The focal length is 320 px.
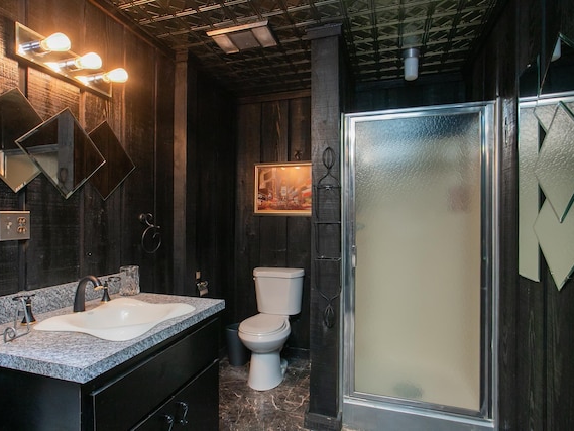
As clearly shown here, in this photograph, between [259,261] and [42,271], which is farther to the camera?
[259,261]

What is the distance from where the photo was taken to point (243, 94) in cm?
301

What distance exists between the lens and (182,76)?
7.45 ft

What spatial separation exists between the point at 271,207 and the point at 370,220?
115 centimetres

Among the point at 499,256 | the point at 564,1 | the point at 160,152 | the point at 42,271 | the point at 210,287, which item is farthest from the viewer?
the point at 210,287

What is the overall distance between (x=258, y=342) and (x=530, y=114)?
6.55 ft

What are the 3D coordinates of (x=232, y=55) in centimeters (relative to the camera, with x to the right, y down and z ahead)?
(-40, -118, 233)

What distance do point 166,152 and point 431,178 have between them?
1740 millimetres

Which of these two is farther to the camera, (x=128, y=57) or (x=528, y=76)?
(x=128, y=57)

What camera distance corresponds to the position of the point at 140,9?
176cm

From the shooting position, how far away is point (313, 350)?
199cm

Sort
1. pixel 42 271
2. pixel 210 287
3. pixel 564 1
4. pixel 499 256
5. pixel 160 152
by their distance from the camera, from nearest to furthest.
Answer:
pixel 564 1 < pixel 42 271 < pixel 499 256 < pixel 160 152 < pixel 210 287

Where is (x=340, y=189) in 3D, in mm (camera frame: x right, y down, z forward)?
(331, -164, 1989)

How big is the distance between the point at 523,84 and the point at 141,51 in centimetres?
207

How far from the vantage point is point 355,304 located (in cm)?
205

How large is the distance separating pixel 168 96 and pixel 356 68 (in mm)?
1447

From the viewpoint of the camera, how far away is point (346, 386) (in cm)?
204

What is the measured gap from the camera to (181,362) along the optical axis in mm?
1220

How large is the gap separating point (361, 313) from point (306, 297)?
0.87 m

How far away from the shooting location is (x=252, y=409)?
6.84 feet

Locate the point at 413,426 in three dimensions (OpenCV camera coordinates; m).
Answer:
(0.76, 1.27, 1.93)

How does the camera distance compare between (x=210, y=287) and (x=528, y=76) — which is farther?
(x=210, y=287)

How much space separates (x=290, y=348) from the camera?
289 cm
